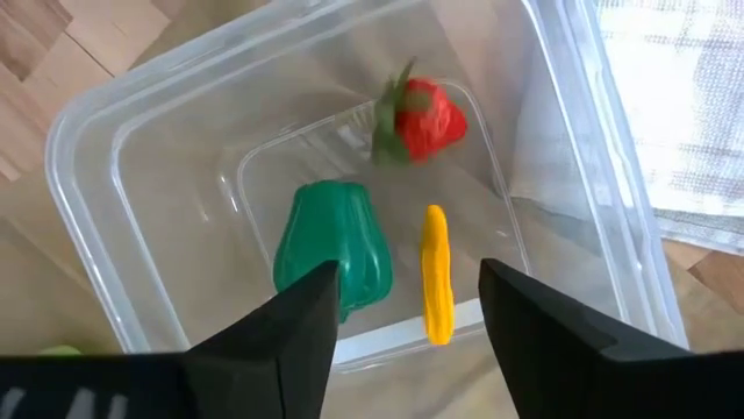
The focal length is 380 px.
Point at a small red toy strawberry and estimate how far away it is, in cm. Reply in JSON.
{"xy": [422, 122], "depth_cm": 15.6}
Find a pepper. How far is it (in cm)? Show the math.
Position in the image: (331, 232)
Opposite edges: (284, 232), (390, 265)
Apparent size = √((390 - 284)² + (265 - 232)²) = 111 px
Physical size ≈ 4.2 cm
Distance from the camera = focal length × physical size / apparent size = 380 × 4.2 / 111 = 14.4 cm
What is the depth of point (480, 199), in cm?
17.7
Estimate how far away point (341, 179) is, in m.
0.182
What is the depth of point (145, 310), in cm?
19.9
